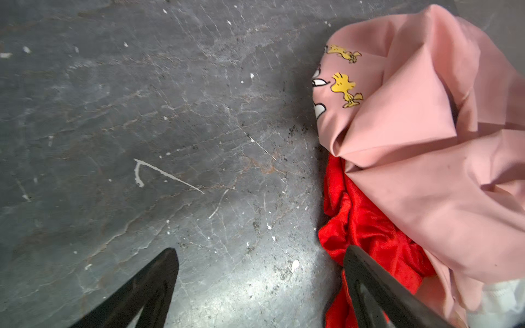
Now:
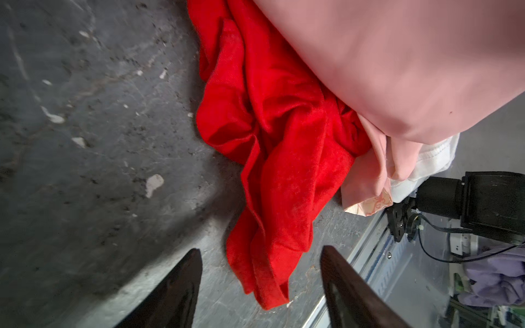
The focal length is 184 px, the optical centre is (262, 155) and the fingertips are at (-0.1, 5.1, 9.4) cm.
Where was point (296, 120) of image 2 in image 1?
[377, 244]
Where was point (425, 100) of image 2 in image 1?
[471, 254]
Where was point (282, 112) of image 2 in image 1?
[367, 236]
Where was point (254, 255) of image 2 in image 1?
out of view
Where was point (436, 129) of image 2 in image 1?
[487, 274]
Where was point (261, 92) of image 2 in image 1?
[355, 223]
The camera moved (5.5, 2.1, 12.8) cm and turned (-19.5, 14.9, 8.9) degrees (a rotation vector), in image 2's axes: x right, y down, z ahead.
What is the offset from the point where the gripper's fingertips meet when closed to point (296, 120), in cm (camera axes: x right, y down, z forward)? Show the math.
Match in image 1: (377, 244)
Lens distortion: small, but non-square pixels can throw off triangulation
Estimated depth ≈ 12.8 cm
Right of the camera = (x - centre x) * depth / focal length = (296 - 262) * 12.8 / 184 = 2.4 cm
Down from the camera = (y - centre y) * depth / focal length = (120 - 155) * 12.8 / 184 = -2.4 cm
Offset = (right, down, depth) - fingertips = (2.4, -2.4, 12.8) - (-0.1, 5.1, 9.4) = (2.5, -7.5, 3.4) cm
If I closed now, would that point be between the fingertips? no
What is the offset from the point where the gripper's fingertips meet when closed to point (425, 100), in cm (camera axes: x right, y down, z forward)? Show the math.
Match in image 1: (471, 254)
Lens distortion: small, but non-square pixels can throw off triangulation
Estimated depth ≈ 11.1 cm
Right of the camera ≈ 9.9 cm
Down from the camera ≈ -3.1 cm
Offset = (right, down, depth) - fingertips = (9.9, -3.1, 11.1) - (-0.1, 5.1, 9.4) = (10.0, -8.2, 1.7) cm
If I closed now, would that point be between the fingertips? no
